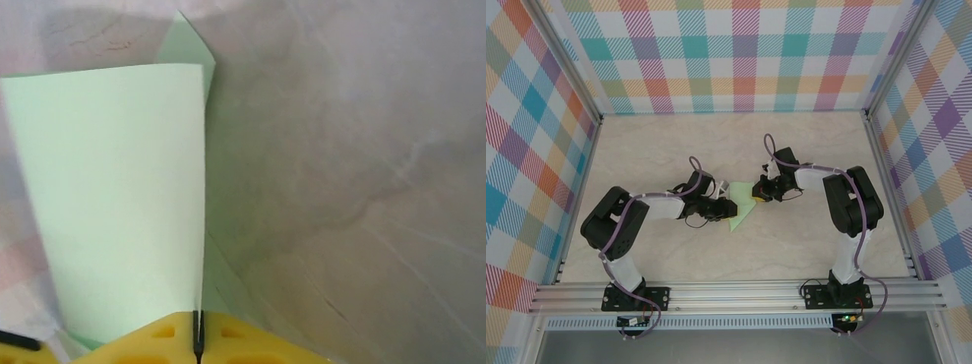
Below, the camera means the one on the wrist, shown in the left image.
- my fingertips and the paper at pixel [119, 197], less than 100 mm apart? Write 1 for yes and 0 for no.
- 1
